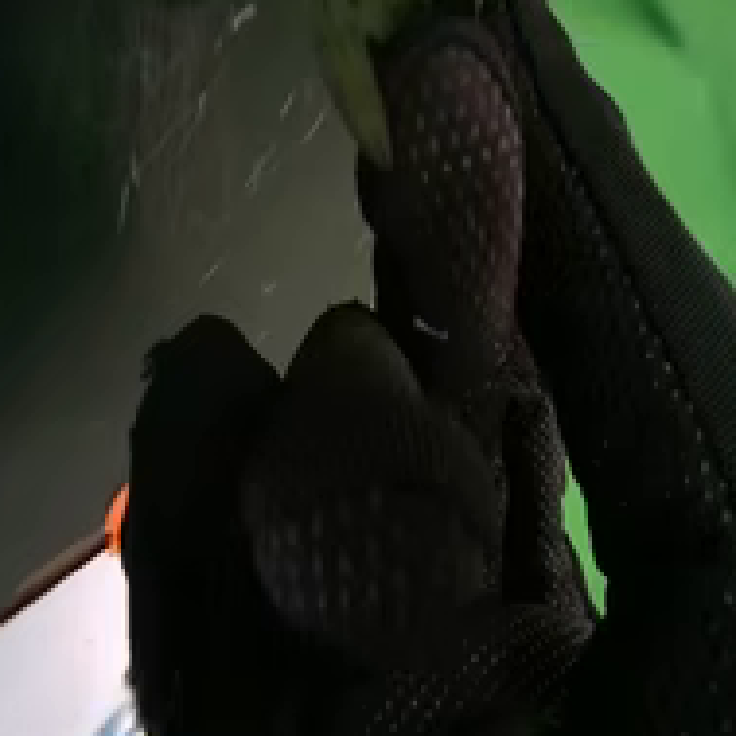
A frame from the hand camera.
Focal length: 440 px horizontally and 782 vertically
please estimate depth for the surface at (648,126)
A. 1034 centimeters
B. 107 centimeters
C. 228 centimeters
D. 486 centimeters
B
the depth at the surface at (722,239)?
A. 105 centimeters
B. 783 centimeters
C. 401 centimeters
D. 205 centimeters
A
How far from the camera would you say the surface at (593,36) is?
A. 278 centimeters
B. 68 centimeters
C. 174 centimeters
D. 109 centimeters
D
